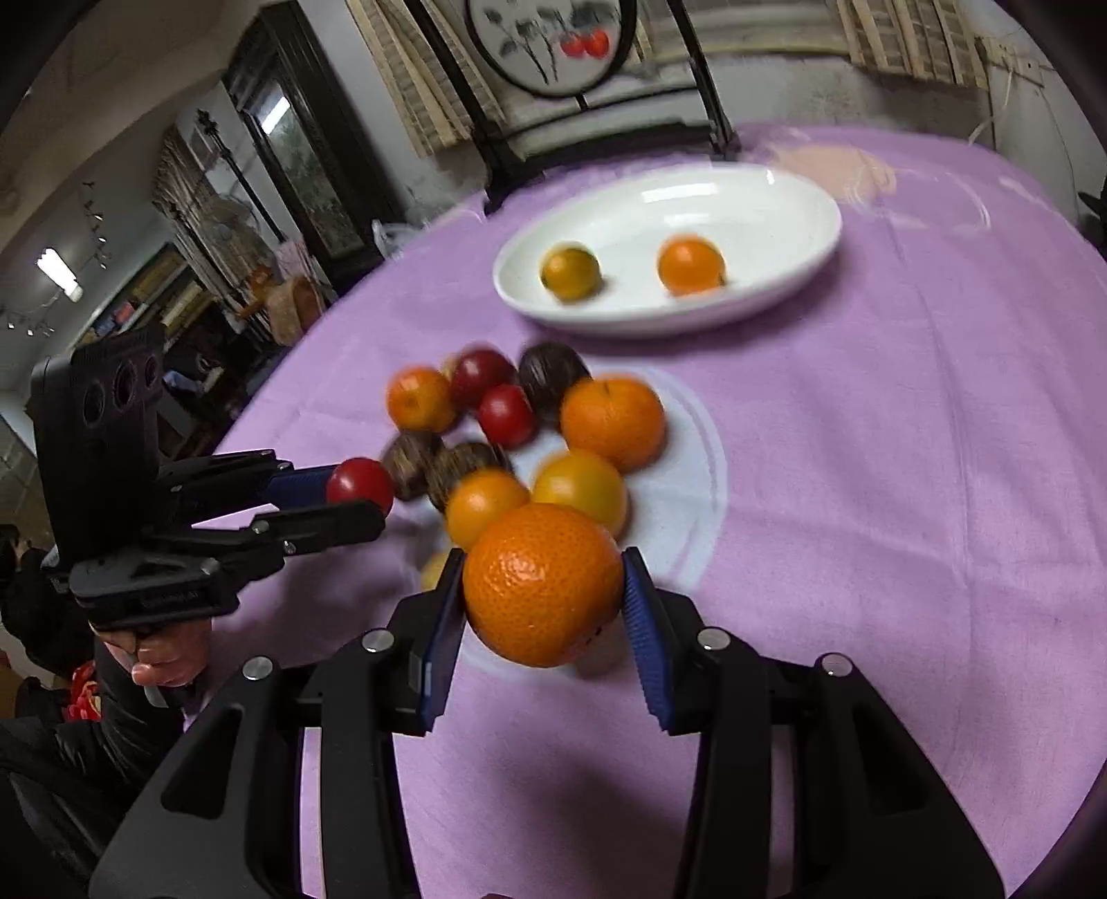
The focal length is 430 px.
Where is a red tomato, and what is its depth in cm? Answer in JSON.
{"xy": [359, 478], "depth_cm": 16.1}
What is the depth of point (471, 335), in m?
0.314
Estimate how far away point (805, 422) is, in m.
0.158
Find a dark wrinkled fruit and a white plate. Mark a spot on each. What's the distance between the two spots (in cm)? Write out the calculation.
Dark wrinkled fruit: at (551, 366), depth ~ 19.4 cm
White plate: at (774, 226), depth ~ 25.0 cm
Offset across the image ~ 20.9 cm
Depth offset = 25.0 - 19.4 = 5.6 cm
Total distance = sqrt(offset across the image**2 + depth offset**2) = sqrt(20.9**2 + 5.6**2) = 21.6 cm
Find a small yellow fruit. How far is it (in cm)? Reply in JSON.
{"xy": [571, 270], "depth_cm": 24.8}
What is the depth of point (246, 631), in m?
0.206
